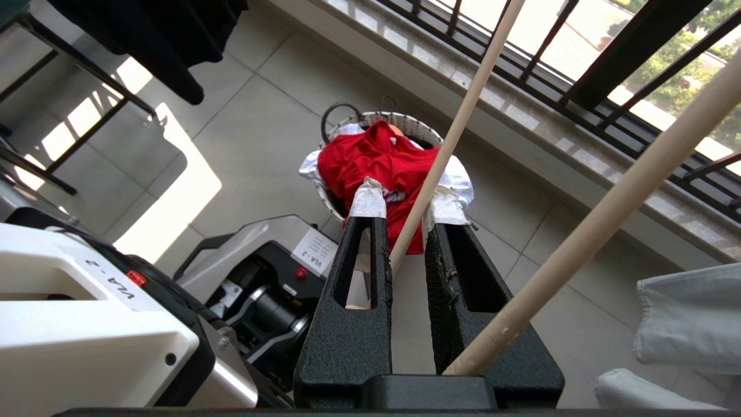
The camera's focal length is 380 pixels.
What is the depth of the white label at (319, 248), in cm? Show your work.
True span ≈ 9.6 cm
Edge pixels: (306, 267), (327, 238)
Span in pixels = √((327 - 306)² + (267 - 238)²) = 36 px
Depth = focal length · true span / span in pixels = 380 · 9.6 / 36 = 101.3 cm
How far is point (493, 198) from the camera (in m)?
1.29
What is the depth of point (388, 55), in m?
1.21
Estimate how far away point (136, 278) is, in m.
0.43
